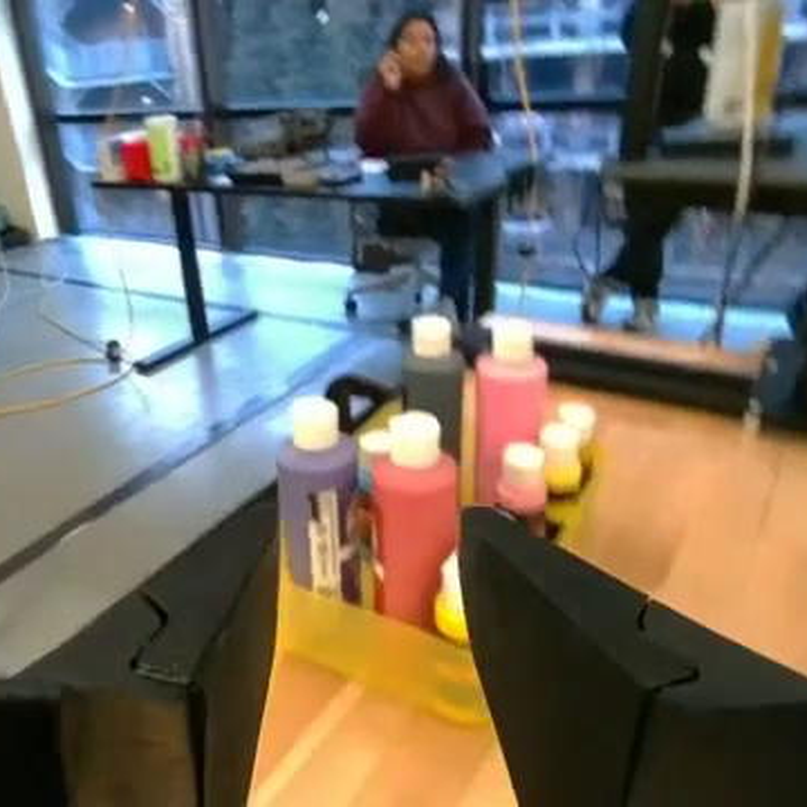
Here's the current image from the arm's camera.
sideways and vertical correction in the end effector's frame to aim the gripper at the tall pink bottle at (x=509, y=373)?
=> Go 13.5 cm right and 9.3 cm down.
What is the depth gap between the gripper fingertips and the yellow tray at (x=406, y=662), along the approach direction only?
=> 24.1 cm more.
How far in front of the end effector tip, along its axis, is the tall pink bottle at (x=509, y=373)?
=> 39.2 cm or so.
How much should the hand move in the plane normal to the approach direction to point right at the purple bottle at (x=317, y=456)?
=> Move 0.2 cm left and 11.4 cm down.
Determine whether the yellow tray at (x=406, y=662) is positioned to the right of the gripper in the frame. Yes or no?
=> yes
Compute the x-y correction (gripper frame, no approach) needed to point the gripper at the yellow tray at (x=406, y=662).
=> The gripper should go 4.9 cm right and 21.8 cm down.
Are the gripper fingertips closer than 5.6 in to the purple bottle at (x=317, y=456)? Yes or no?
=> no
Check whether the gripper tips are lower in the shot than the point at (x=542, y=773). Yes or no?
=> No.
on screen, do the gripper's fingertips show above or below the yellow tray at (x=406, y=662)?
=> The gripper's fingertips appear above the yellow tray at (x=406, y=662) in the camera image.
